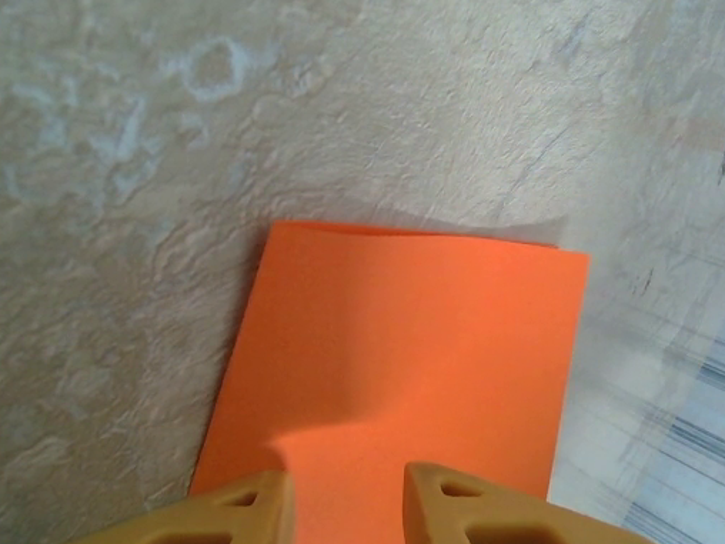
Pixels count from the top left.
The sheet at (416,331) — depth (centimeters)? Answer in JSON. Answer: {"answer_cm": 10.3}
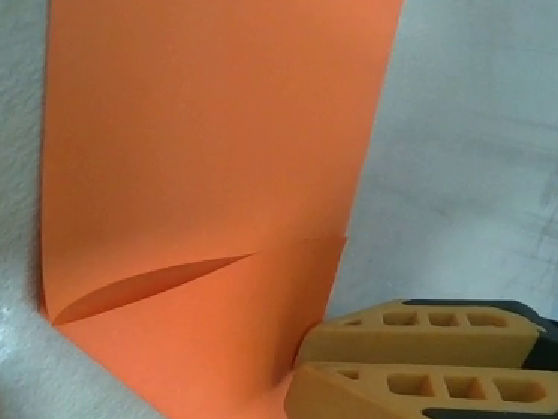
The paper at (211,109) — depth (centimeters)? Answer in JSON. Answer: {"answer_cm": 11.1}
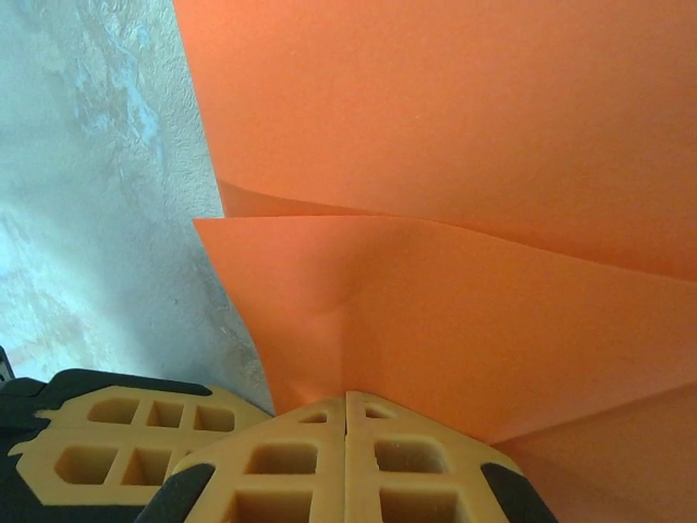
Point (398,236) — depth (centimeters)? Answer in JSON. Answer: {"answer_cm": 6.6}
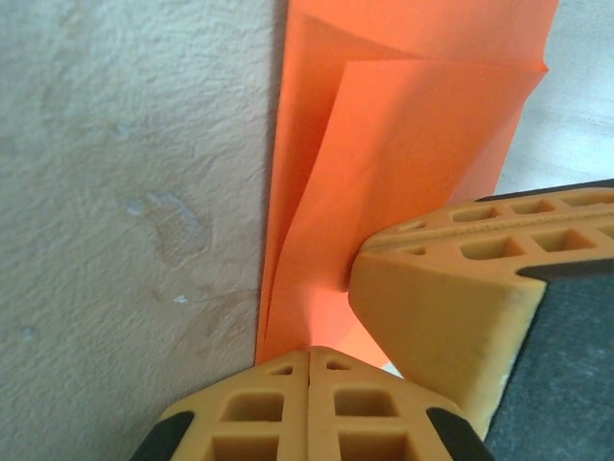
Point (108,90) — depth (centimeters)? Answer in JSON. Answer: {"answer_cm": 4.3}
